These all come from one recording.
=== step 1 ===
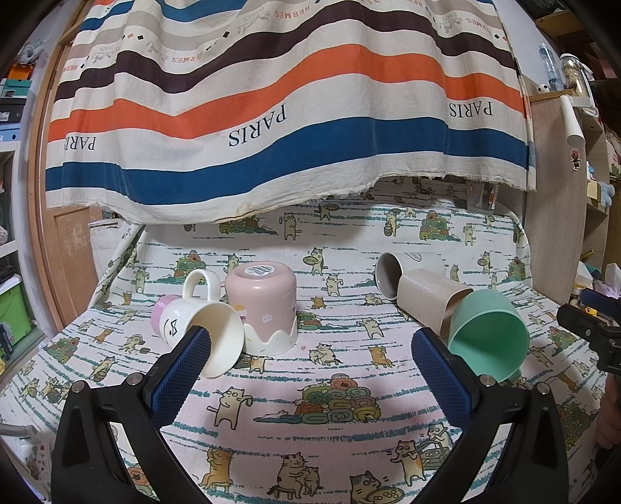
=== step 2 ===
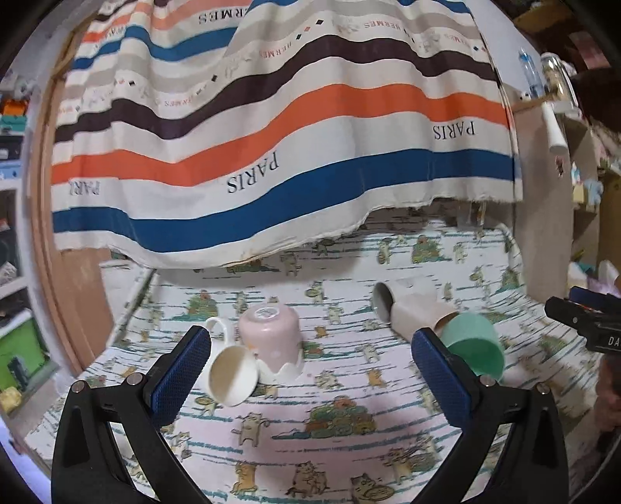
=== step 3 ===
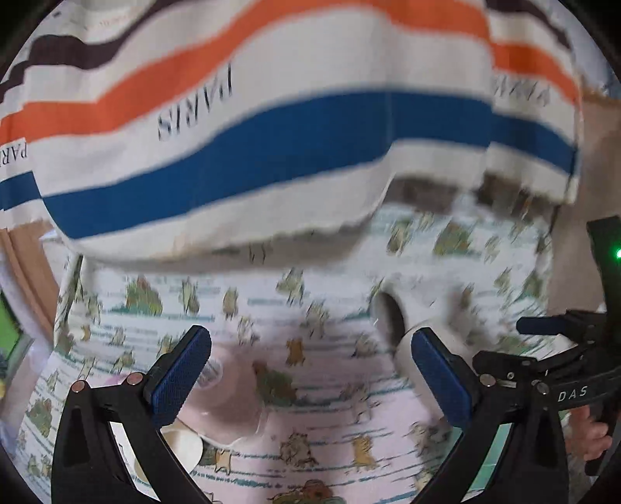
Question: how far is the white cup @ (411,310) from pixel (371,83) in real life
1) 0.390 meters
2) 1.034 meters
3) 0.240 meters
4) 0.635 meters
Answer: 3)

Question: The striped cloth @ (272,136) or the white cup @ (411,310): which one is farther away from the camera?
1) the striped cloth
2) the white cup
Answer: 2)

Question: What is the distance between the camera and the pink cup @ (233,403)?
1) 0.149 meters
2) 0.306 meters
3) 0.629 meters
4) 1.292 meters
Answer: 1)

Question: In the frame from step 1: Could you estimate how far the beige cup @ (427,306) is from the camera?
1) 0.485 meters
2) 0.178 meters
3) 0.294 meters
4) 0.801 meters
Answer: 3)

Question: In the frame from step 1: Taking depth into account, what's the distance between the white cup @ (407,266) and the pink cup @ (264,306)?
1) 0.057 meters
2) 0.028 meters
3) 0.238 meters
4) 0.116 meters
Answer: 3)

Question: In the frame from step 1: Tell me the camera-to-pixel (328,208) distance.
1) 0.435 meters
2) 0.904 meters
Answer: 1)

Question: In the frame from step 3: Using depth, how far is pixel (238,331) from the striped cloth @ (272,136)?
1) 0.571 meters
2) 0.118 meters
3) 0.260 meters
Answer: 3)

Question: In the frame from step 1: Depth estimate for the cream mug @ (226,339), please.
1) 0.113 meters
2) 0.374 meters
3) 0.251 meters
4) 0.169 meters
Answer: 3)

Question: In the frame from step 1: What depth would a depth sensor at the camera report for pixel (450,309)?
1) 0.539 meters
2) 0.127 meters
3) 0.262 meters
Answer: 3)

